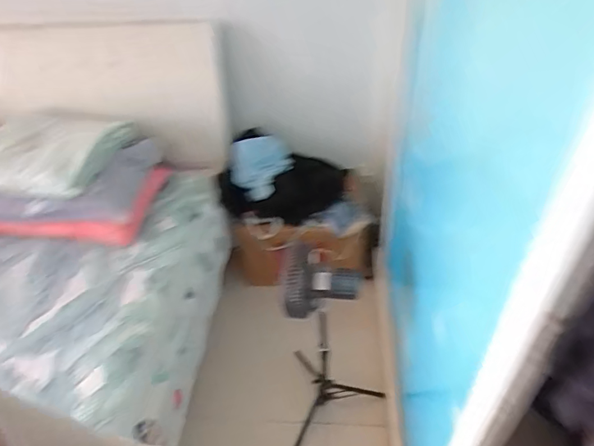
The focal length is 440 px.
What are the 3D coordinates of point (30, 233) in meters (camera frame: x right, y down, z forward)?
(-0.925, 0.038, 1.520)

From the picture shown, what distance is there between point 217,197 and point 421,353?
918mm

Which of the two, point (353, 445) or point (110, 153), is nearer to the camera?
point (353, 445)

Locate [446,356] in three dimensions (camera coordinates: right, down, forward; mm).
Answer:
(479, 431, 1412)

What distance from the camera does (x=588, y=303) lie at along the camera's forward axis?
345 millimetres

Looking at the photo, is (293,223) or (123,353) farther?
(293,223)

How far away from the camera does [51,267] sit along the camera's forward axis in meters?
1.47

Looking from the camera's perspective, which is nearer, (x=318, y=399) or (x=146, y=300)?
(x=146, y=300)

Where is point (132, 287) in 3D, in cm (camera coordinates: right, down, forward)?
(-50.5, 19.9, 134.4)

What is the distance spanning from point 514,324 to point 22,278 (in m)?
1.53

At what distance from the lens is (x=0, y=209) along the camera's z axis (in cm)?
154.3

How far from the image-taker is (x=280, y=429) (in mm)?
1440

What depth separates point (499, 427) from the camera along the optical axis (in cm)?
51.1

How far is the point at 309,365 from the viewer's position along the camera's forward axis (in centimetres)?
148.2

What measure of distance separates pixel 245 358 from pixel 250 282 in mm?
465

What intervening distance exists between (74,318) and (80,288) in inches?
5.21

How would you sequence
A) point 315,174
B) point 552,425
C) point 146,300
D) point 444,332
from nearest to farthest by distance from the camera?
1. point 552,425
2. point 146,300
3. point 444,332
4. point 315,174

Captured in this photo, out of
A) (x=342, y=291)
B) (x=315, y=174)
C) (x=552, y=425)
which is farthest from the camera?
(x=315, y=174)

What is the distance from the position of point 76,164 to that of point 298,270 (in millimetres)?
850

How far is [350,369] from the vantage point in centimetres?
153.3

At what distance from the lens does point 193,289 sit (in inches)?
54.02

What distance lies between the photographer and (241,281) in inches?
74.30

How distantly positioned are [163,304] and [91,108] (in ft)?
4.55
